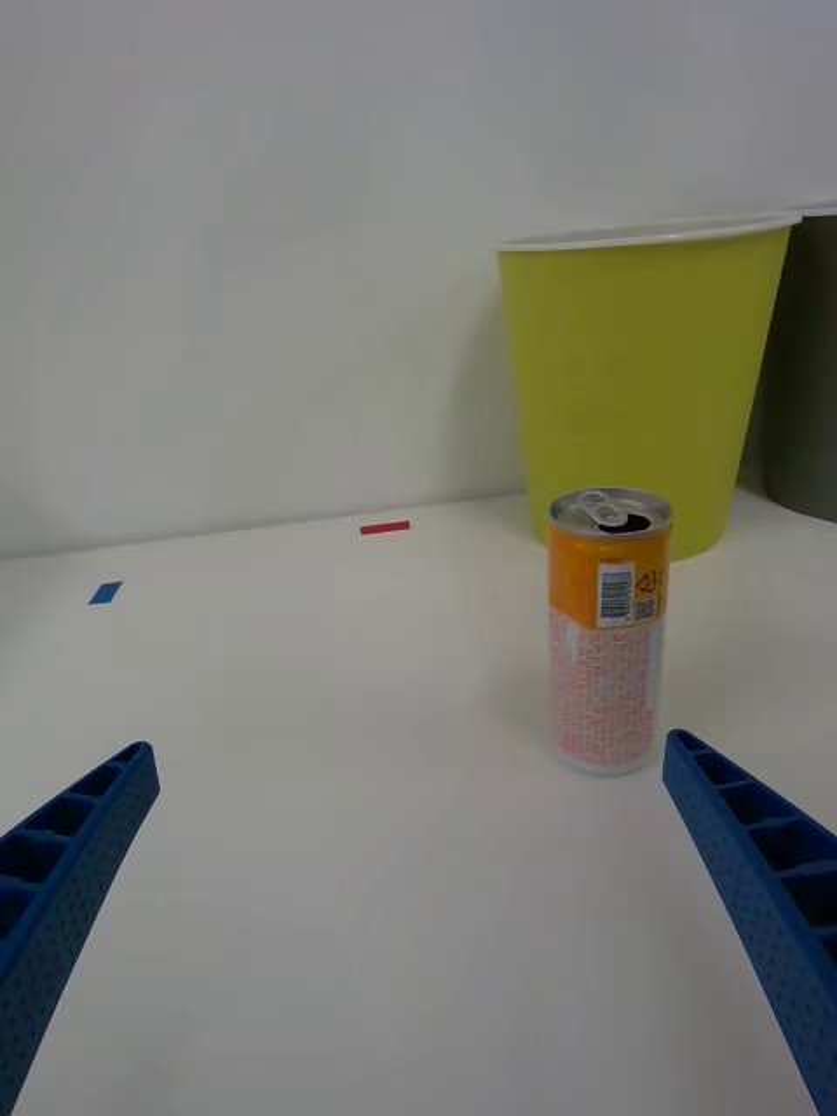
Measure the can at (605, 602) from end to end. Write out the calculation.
Real size ≈ 13.6 cm
Endpoints: (595, 770), (612, 488)
Size in pixels = √((612 - 595)² + (770 - 488)²) = 283 px
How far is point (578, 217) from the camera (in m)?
0.566
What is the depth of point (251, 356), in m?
0.598
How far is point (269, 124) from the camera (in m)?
0.518
